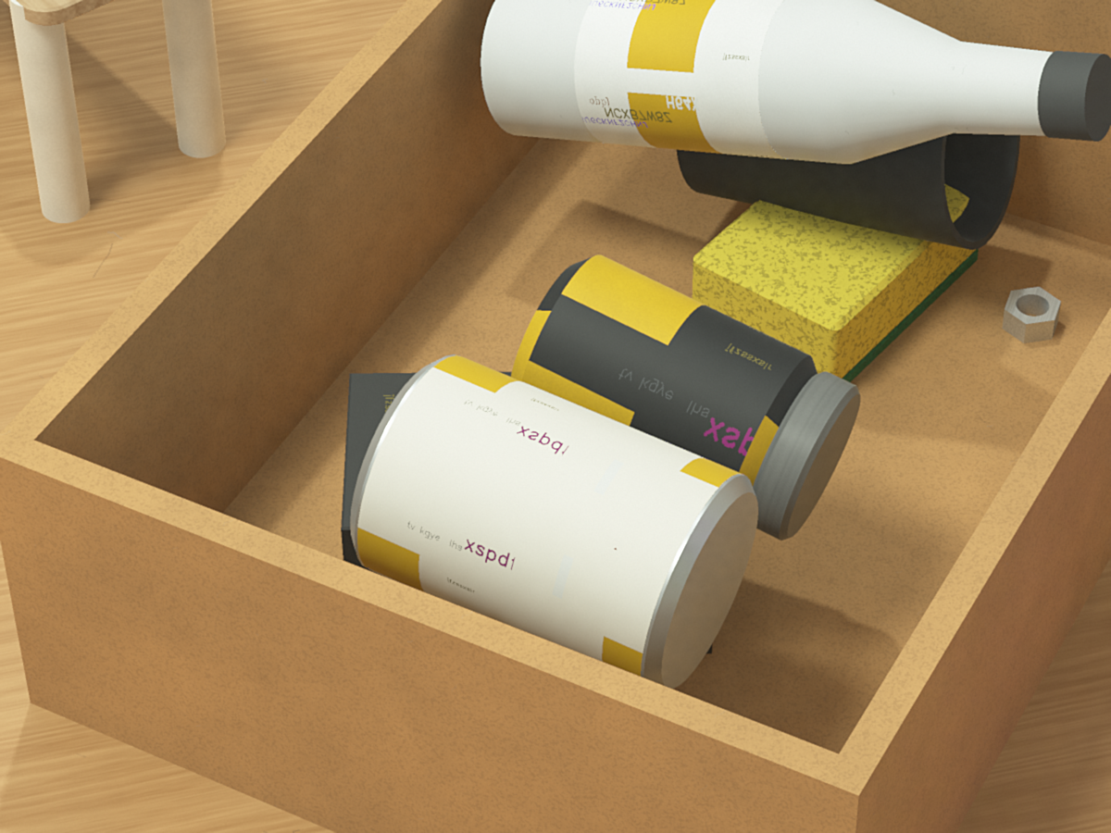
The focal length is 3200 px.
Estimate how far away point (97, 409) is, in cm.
103.8
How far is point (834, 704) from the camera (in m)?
1.079
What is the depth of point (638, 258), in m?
1.245
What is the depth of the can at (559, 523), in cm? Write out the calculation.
True span ≈ 12.6 cm
Edges: (370, 444), (734, 597)
Span in the image = √((734 − 370)² + (597 − 444)²) = 395 px
Distance = focal length × true span ÷ span in the image = 3200 × 12.6 ÷ 395 = 102.1 cm
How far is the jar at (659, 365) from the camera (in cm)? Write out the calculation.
True span ≈ 11.2 cm
Edges: (545, 295), (833, 472)
Span in the image = √((833 − 545)² + (472 − 295)²) = 338 px
Distance = focal length × true span ÷ span in the image = 3200 × 11.2 ÷ 338 = 106.0 cm
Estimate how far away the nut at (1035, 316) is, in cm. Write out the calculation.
True span ≈ 2.0 cm
Edges: (1005, 306), (1056, 323)
Span in the image = √((1056 − 1005)² + (323 − 306)²) = 54 px
Distance = focal length × true span ÷ span in the image = 3200 × 2.0 ÷ 54 = 118.5 cm
